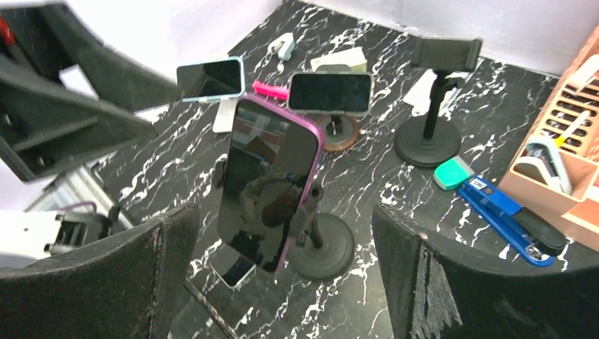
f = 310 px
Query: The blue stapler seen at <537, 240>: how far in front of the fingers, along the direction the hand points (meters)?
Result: 0.097 meters.
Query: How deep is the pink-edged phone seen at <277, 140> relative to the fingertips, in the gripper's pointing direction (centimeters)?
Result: 7.1 centimeters.
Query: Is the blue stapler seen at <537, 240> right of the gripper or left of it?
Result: Right.
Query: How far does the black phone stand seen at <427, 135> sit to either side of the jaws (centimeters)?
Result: I'd say 23.2 centimeters right.
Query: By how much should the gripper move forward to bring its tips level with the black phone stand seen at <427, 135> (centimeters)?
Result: The black phone stand seen at <427, 135> is 30.2 centimeters ahead.
